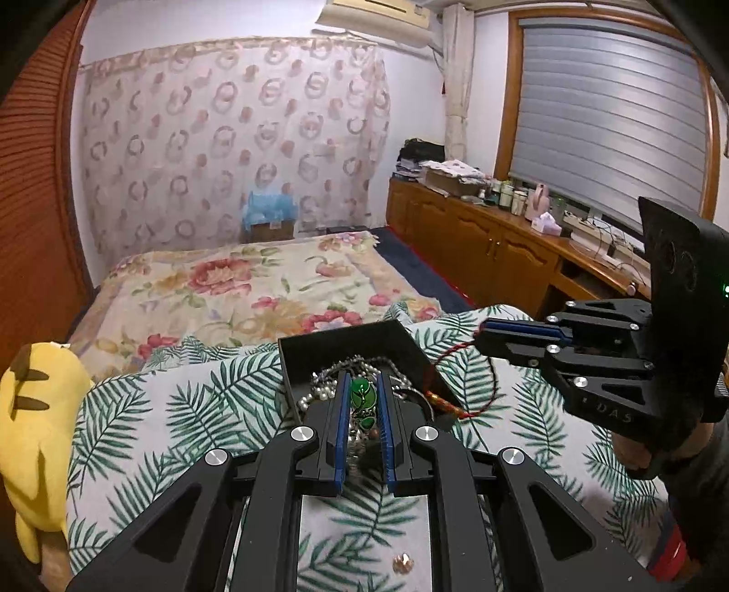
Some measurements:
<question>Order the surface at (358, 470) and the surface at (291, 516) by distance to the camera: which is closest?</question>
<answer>surface at (291, 516)</answer>
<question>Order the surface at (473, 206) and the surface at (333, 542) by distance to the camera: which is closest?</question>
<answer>surface at (333, 542)</answer>
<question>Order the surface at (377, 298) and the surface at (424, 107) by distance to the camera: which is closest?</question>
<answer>surface at (377, 298)</answer>
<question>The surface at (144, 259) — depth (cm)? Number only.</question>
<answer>97.8</answer>
